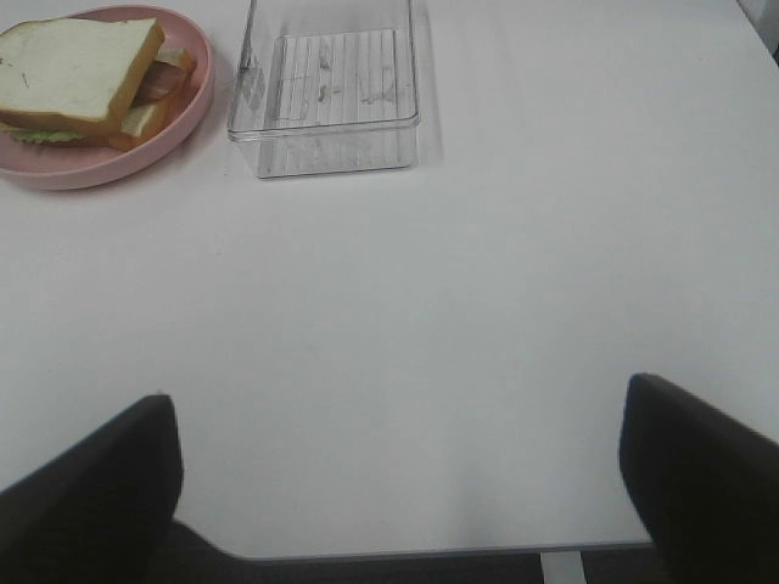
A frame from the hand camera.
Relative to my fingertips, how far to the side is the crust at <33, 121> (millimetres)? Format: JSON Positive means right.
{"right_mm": -252}
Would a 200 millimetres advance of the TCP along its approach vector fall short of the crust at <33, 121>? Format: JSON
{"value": true}
